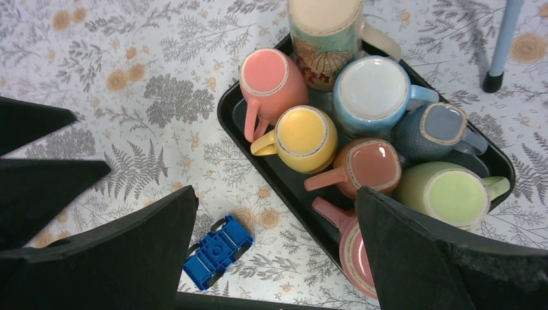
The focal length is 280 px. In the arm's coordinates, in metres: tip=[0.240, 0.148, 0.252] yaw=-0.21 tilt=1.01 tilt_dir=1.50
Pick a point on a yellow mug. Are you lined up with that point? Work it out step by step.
Yellow mug: pixel (301, 139)
Where the gripper would land if lowered vertically: (315, 192)
Error right in the picture ≈ -0.005 m
Error up in the picture ≈ 0.055 m
Picture right, in the arm's axes = (cos(yaw), sin(yaw)) = (cos(-0.21), sin(-0.21)) = (0.978, -0.208)
Picture up, in the arm's axes = (-sin(yaw), cos(yaw)) = (0.208, 0.978)
Move = error right · picture right + error up · picture up = -0.005 · (0.978, -0.208) + 0.055 · (0.208, 0.978) = (0.007, 0.055) m
Target = tip + move = (0.240, 0.148) + (0.007, 0.055) = (0.247, 0.203) m
Distance to move = √(0.007² + 0.055²) = 0.055 m
Lined up (within 0.02 m)? 0.055 ≥ 0.02, so no
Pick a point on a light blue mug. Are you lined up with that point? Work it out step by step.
Light blue mug: pixel (375, 93)
Where the gripper would land if lowered vertically: (315, 192)
Error right in the picture ≈ 0.074 m
Error up in the picture ≈ 0.104 m
Picture right, in the arm's axes = (cos(yaw), sin(yaw)) = (cos(-0.21), sin(-0.21)) = (0.978, -0.208)
Picture up, in the arm's axes = (-sin(yaw), cos(yaw)) = (0.208, 0.978)
Move = error right · picture right + error up · picture up = 0.074 · (0.978, -0.208) + 0.104 · (0.208, 0.978) = (0.094, 0.086) m
Target = tip + move = (0.240, 0.148) + (0.094, 0.086) = (0.334, 0.234) m
Distance to move = √(0.094² + 0.086²) = 0.127 m
Lined up (within 0.02 m)? 0.127 ≥ 0.02, so no
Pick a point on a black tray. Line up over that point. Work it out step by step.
Black tray: pixel (492, 164)
Where the gripper would land if lowered vertically: (315, 192)
Error right in the picture ≈ 0.217 m
Error up in the picture ≈ 0.032 m
Picture right, in the arm's axes = (cos(yaw), sin(yaw)) = (cos(-0.21), sin(-0.21)) = (0.978, -0.208)
Picture up, in the arm's axes = (-sin(yaw), cos(yaw)) = (0.208, 0.978)
Move = error right · picture right + error up · picture up = 0.217 · (0.978, -0.208) + 0.032 · (0.208, 0.978) = (0.219, -0.014) m
Target = tip + move = (0.240, 0.148) + (0.219, -0.014) = (0.459, 0.134) m
Distance to move = √(0.219² + (-0.014)²) = 0.219 m
Lined up to begin with (within 0.02 m)? 0.219 ≥ 0.02, so no
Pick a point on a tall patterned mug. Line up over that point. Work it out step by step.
Tall patterned mug: pixel (329, 28)
Where the gripper would land if lowered vertically: (315, 192)
Error right in the picture ≈ 0.029 m
Error up in the picture ≈ 0.156 m
Picture right, in the arm's axes = (cos(yaw), sin(yaw)) = (cos(-0.21), sin(-0.21)) = (0.978, -0.208)
Picture up, in the arm's axes = (-sin(yaw), cos(yaw)) = (0.208, 0.978)
Move = error right · picture right + error up · picture up = 0.029 · (0.978, -0.208) + 0.156 · (0.208, 0.978) = (0.061, 0.147) m
Target = tip + move = (0.240, 0.148) + (0.061, 0.147) = (0.301, 0.295) m
Distance to move = √(0.061² + 0.147²) = 0.159 m
Lined up to begin with (within 0.02 m)? 0.159 ≥ 0.02, so no
